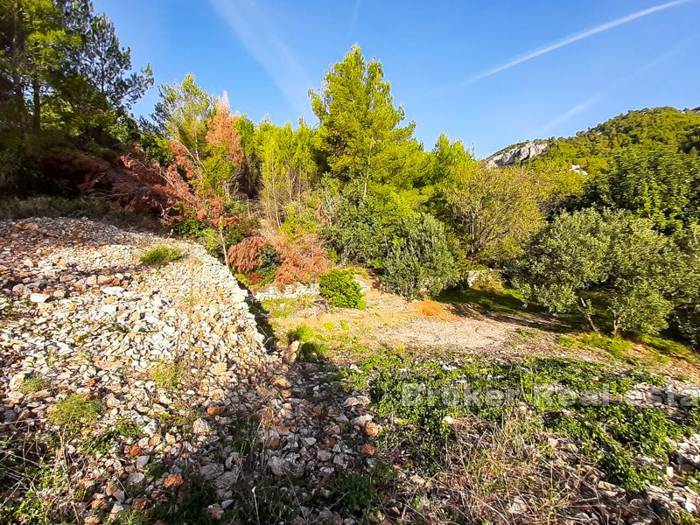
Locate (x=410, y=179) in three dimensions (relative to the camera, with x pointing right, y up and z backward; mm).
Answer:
(3485, 4753, -16564)

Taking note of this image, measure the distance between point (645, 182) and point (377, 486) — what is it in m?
16.8

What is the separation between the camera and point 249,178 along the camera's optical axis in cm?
1955

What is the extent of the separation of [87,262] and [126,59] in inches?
522

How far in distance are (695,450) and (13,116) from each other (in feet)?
64.0

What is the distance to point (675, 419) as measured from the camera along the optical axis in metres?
4.23

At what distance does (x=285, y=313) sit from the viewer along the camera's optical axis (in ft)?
31.0

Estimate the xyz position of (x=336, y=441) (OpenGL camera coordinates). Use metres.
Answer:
(-0.18, -2.34, -3.78)

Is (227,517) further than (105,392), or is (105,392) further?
(105,392)

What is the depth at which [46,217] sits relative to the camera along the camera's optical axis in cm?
926

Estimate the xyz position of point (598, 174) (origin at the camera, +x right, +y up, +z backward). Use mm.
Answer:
(13006, 4608, -15160)

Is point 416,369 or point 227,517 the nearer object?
point 227,517

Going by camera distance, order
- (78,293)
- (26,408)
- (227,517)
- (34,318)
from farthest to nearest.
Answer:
1. (78,293)
2. (34,318)
3. (26,408)
4. (227,517)

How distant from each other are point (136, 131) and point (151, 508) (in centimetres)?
1849

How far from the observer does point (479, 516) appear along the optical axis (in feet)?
8.76

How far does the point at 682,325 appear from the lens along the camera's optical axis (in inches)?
300

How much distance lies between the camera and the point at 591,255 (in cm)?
802

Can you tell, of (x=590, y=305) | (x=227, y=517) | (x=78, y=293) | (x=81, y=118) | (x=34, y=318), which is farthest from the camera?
(x=81, y=118)

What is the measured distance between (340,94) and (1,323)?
14.4 m

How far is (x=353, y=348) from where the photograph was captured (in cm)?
758

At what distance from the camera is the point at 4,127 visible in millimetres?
10451

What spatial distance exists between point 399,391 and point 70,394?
178 inches

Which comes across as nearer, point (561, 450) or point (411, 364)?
point (561, 450)
